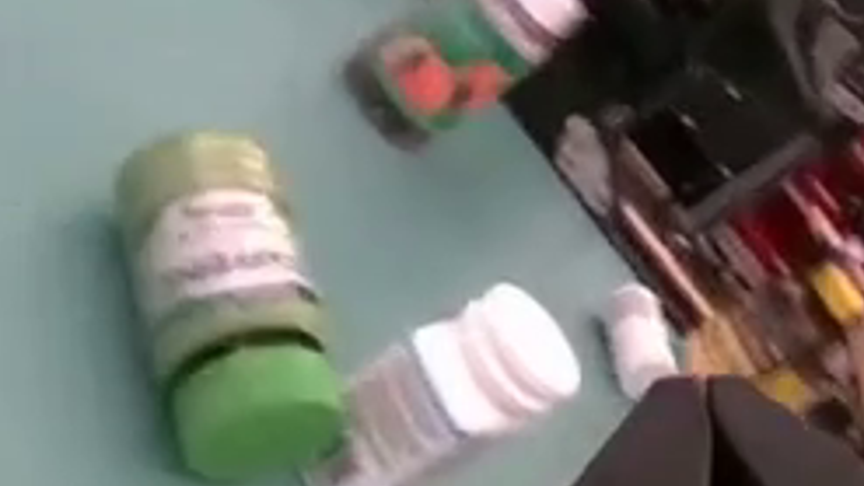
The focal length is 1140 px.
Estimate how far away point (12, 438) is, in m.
0.270
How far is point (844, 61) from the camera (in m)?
0.592
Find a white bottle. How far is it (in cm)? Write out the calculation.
Location: (484, 372)
Opposite edges: (398, 345), (462, 457)
Apparent size = √((462 - 398)² + (457 - 345)²) = 129 px
True size ≈ 3.9 cm
Distance = focal length × true size / apparent size = 1140 × 3.9 / 129 = 34.5 cm
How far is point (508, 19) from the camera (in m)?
0.556
